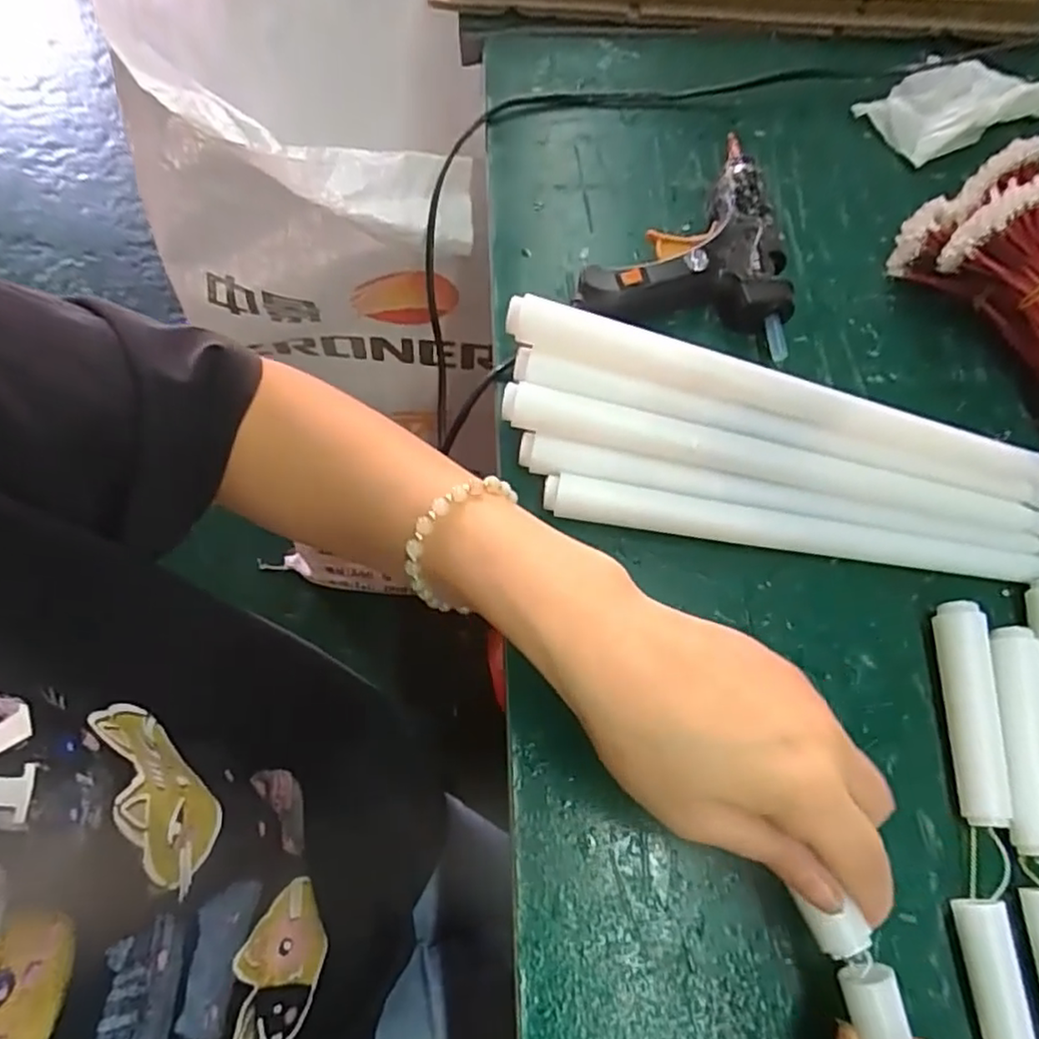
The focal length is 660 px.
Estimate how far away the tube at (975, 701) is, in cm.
26.8
